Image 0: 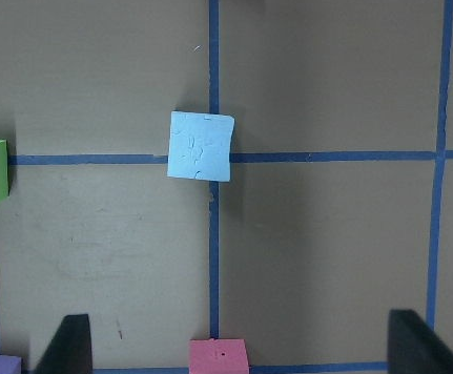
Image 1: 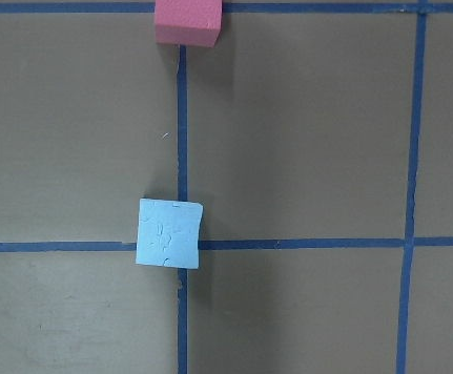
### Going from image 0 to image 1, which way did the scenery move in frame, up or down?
down

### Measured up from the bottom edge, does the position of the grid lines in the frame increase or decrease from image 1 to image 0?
increase

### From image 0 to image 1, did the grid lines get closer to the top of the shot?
no

